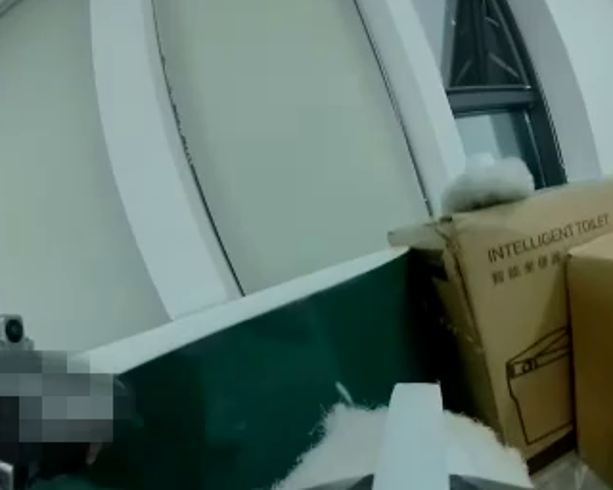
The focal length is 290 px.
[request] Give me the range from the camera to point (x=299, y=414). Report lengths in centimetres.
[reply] The depth of point (x=299, y=414) is 34 cm.
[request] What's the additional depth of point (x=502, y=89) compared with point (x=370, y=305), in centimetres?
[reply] The depth of point (x=502, y=89) exceeds that of point (x=370, y=305) by 80 cm.
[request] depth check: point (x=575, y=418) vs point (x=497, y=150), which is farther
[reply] Comparing point (x=497, y=150) and point (x=575, y=418), the more distant object is point (x=497, y=150).
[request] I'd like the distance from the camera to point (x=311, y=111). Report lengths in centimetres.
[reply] The camera's distance to point (x=311, y=111) comes out to 111 cm.
